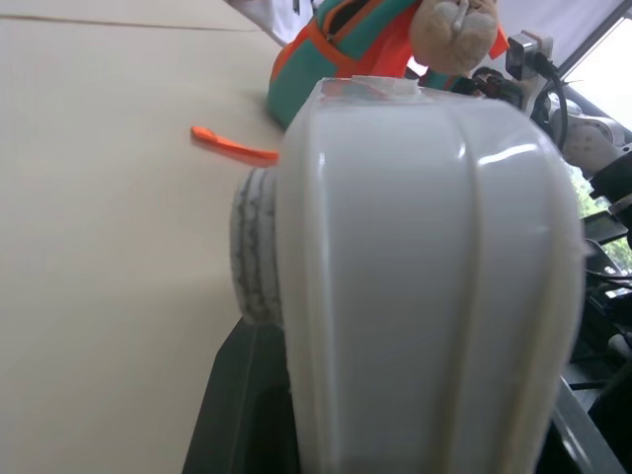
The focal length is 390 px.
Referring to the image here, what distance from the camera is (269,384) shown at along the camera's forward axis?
0.060 meters

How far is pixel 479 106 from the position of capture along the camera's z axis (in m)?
0.061

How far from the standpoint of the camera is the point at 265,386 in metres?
0.060

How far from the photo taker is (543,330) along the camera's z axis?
0.053 metres

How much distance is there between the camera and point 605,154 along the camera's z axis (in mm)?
381

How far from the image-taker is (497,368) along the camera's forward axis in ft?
0.178

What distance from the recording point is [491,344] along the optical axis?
5.3 centimetres

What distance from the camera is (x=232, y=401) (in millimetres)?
59

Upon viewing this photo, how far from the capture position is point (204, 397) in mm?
60
